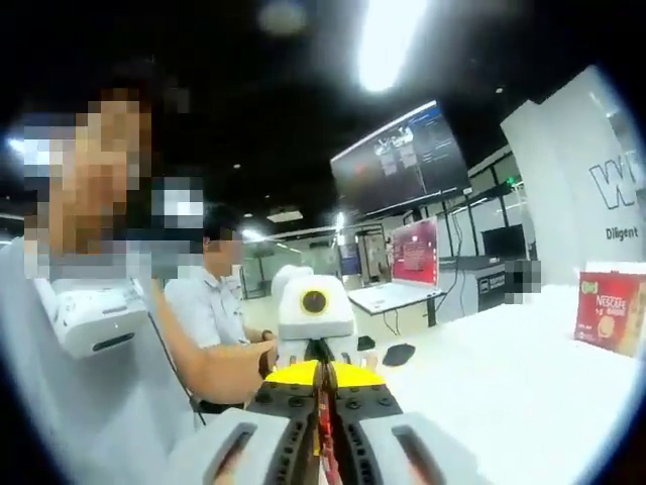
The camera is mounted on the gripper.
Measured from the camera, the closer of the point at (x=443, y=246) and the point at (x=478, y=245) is the point at (x=478, y=245).
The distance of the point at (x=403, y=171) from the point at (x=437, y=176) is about 0.14 m.
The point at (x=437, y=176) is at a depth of 0.58 m.
